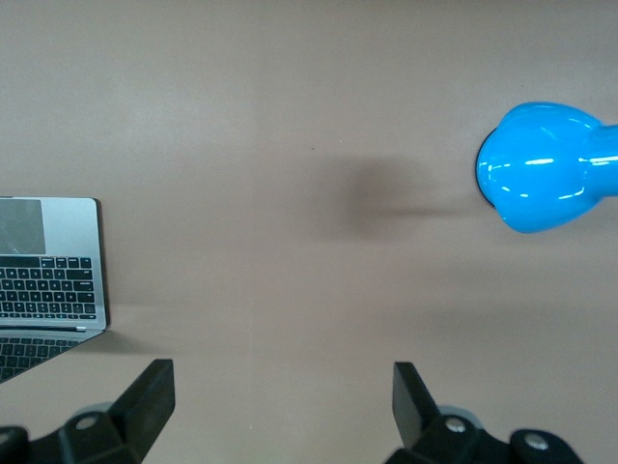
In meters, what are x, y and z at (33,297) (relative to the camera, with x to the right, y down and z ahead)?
(-0.441, 0.101, 0.587)

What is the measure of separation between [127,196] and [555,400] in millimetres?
754

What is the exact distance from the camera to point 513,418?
1.999ft

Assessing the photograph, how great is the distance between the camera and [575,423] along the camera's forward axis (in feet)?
1.995

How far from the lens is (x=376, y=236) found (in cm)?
56.8

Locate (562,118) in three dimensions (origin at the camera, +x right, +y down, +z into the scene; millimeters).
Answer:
(209, -96, 308)

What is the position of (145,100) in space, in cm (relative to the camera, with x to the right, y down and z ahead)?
(-24.4, -19.6, 54.5)

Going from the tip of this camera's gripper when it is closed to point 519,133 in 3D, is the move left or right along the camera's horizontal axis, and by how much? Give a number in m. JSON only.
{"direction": "right", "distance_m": 0.187}

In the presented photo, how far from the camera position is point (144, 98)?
0.544 meters

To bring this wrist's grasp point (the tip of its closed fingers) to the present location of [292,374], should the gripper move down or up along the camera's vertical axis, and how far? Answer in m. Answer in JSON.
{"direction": "down", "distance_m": 0.169}

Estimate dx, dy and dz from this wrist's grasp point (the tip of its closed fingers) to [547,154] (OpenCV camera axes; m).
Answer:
(0.206, -0.126, 0.143)

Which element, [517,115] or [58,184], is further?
[58,184]

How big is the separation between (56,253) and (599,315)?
0.851 metres

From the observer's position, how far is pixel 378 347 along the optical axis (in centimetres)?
59.5

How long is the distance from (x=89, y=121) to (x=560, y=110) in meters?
0.594

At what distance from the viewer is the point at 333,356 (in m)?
0.599

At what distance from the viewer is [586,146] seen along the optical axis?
0.960ft

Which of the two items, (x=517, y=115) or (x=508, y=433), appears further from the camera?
(x=508, y=433)

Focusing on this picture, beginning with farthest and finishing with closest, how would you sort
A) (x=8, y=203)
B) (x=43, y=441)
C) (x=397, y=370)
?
1. (x=8, y=203)
2. (x=397, y=370)
3. (x=43, y=441)

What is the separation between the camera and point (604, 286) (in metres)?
0.572

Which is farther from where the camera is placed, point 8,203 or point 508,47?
point 8,203

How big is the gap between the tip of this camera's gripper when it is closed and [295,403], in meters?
0.501

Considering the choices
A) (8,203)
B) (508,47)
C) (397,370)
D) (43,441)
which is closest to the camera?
(43,441)

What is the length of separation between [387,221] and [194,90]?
34.4 cm

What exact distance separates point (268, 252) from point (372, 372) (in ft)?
0.840

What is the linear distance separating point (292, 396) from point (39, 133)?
56.5 cm

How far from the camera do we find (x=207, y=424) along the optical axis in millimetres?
623
